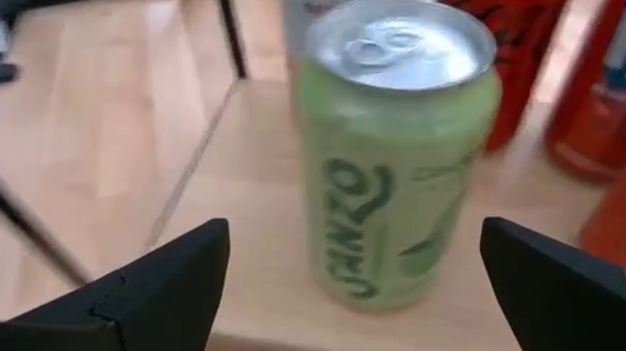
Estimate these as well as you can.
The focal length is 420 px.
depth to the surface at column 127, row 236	11.3 inches.
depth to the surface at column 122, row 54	17.8 inches.
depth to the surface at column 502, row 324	7.3 inches.
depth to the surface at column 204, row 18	19.7 inches.
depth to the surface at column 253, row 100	12.0 inches.
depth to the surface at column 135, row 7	20.8 inches.
